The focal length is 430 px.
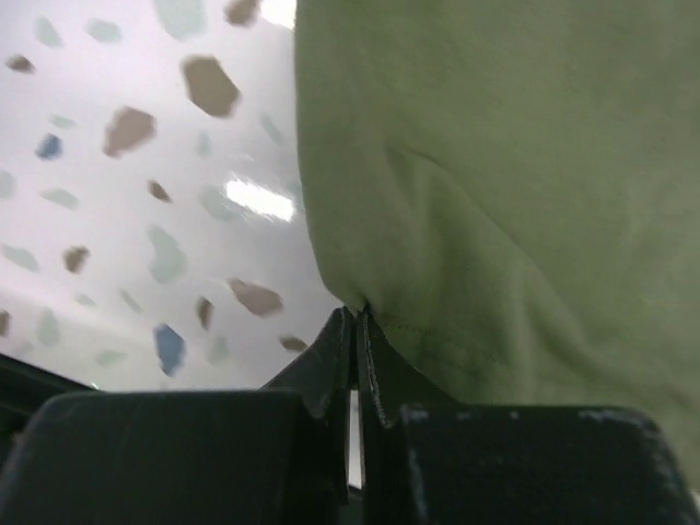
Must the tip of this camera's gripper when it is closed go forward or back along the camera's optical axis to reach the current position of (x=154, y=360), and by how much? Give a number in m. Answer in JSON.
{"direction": "forward", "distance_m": 0.021}

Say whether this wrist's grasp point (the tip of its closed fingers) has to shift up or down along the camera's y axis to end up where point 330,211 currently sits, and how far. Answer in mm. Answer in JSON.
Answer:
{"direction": "up", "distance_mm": 37}

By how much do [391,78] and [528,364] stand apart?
0.346 ft

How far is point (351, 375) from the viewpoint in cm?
9.6

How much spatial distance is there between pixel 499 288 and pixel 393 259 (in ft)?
0.118

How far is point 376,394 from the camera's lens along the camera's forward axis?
77 mm

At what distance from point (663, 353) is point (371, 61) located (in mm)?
136

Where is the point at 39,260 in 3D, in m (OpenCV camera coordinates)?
(-0.124, -0.003, 0.165)

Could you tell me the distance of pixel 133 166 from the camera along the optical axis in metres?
0.150

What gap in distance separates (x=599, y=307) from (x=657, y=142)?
0.054m

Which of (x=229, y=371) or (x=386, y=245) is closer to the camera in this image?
(x=386, y=245)

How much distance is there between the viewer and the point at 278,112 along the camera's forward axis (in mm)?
139

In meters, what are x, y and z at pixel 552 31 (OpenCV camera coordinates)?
(0.056, -0.069, 0.124)

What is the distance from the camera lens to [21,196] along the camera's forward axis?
0.158m

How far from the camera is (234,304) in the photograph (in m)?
0.160

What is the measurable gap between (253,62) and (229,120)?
2.0 centimetres

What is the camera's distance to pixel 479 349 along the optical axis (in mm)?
150

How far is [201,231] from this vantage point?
154 millimetres

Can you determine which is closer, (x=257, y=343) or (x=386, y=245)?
(x=386, y=245)

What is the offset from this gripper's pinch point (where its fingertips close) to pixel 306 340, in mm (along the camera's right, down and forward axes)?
(-18, 9, 11)

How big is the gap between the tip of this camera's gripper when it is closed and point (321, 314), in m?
0.014

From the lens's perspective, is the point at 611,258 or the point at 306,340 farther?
the point at 306,340

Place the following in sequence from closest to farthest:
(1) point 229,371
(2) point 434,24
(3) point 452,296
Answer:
(2) point 434,24 < (3) point 452,296 < (1) point 229,371

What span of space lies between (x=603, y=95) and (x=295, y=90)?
0.093m

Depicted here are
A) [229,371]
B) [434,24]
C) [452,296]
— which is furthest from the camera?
[229,371]

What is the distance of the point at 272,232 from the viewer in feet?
0.494

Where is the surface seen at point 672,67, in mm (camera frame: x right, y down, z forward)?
(91, -58, 123)
